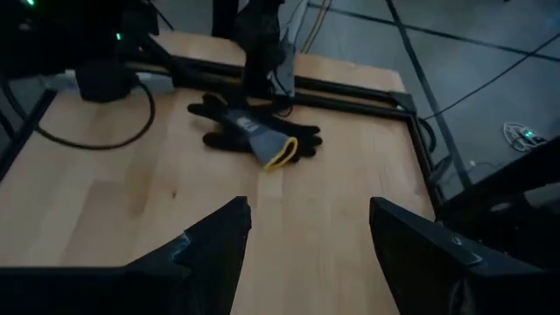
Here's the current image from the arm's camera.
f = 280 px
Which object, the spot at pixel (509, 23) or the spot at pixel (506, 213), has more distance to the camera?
the spot at pixel (509, 23)

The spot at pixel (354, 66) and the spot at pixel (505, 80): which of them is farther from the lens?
the spot at pixel (505, 80)

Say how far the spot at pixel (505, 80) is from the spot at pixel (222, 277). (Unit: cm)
318.2 cm

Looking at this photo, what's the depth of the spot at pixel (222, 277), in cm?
7.7 cm

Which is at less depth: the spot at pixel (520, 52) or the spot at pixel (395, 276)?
the spot at pixel (395, 276)

